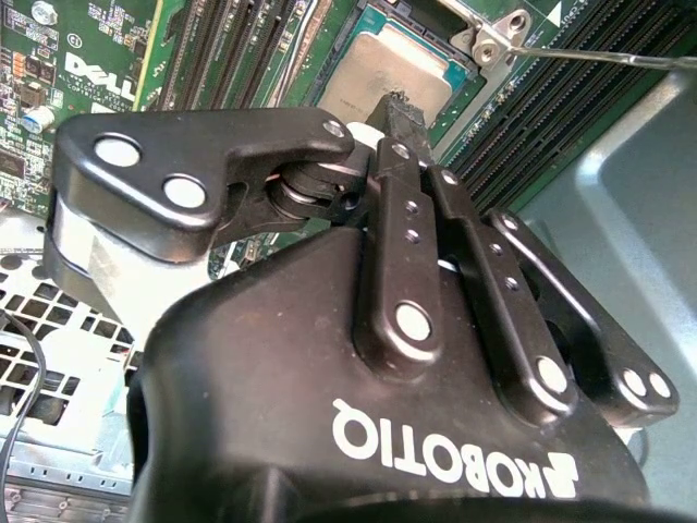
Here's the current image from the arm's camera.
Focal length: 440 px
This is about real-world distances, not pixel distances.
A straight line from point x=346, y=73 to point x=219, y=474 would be 14.7 centimeters long.
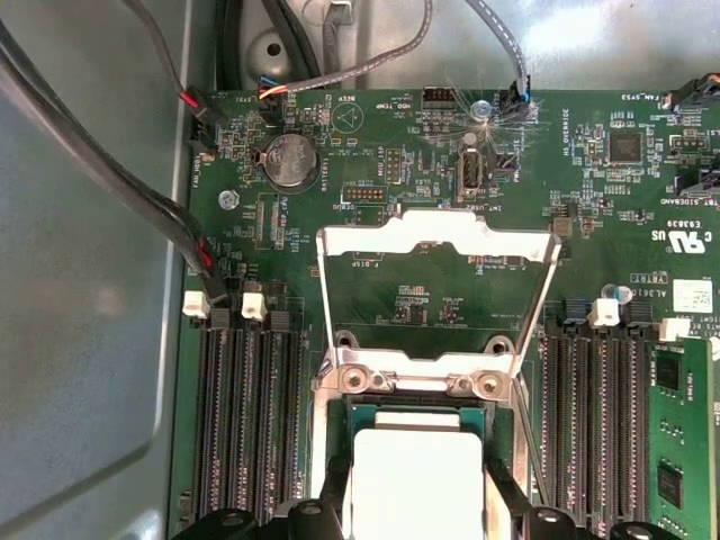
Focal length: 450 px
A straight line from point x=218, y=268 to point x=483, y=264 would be 9.4 centimeters long.
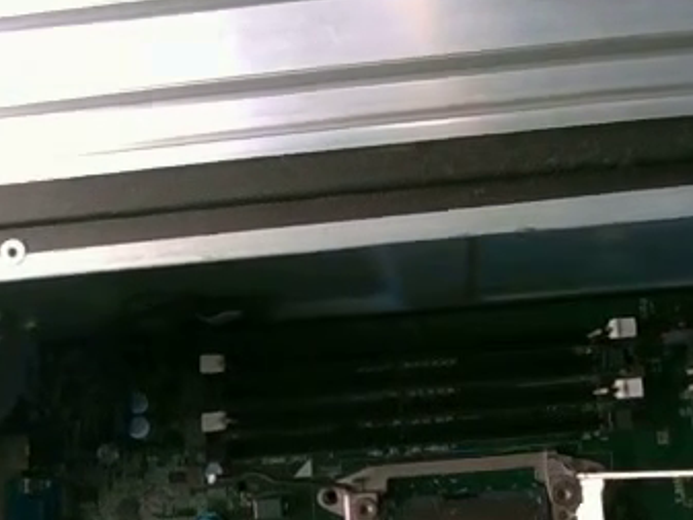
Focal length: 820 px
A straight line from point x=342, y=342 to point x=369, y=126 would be 9.0 centimeters long.
